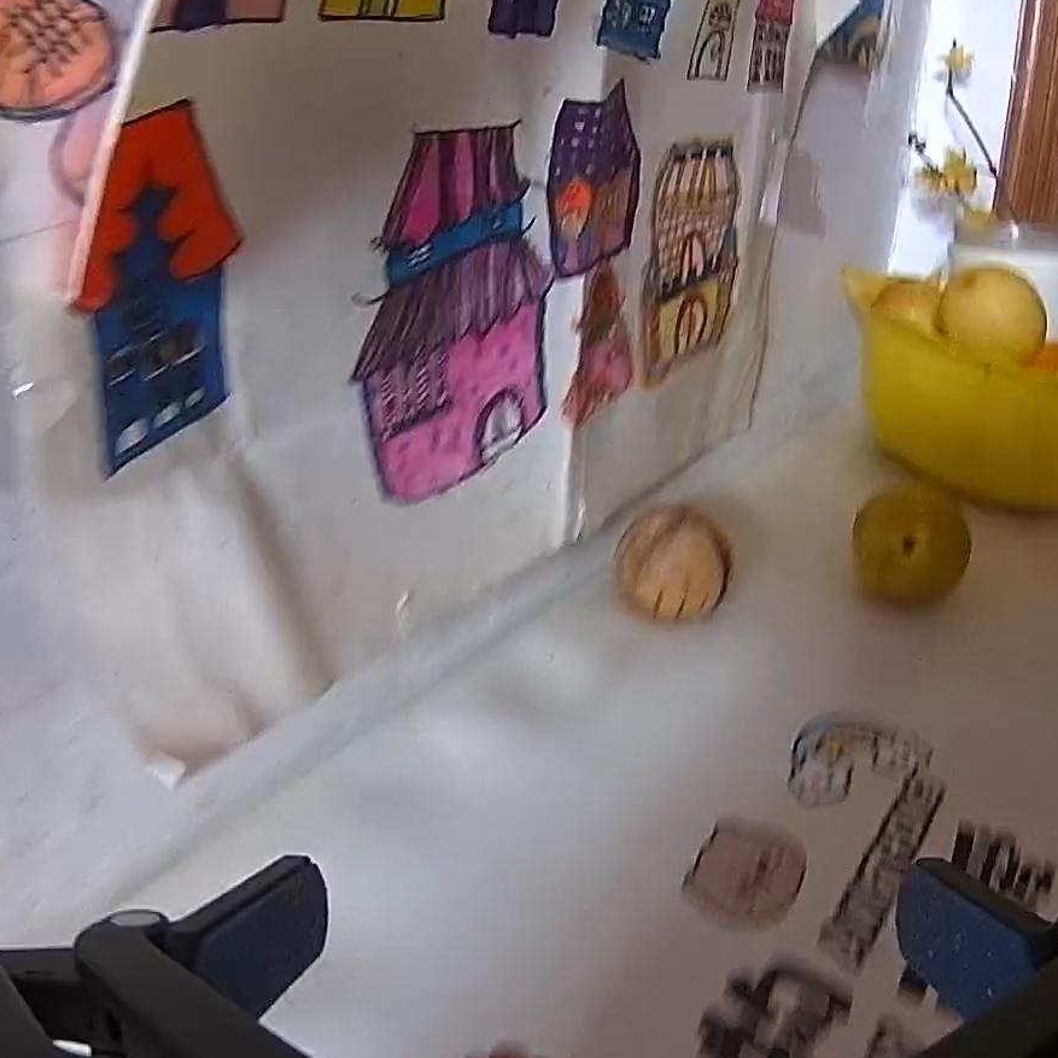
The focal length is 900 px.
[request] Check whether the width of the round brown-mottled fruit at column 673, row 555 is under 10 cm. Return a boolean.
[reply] True
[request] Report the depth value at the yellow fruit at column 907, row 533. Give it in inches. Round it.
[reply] The yellow fruit at column 907, row 533 is at a depth of 14 in.
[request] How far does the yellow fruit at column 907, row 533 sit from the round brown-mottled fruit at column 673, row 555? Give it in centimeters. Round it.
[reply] The vector from the round brown-mottled fruit at column 673, row 555 to the yellow fruit at column 907, row 533 has a length of 10 cm.
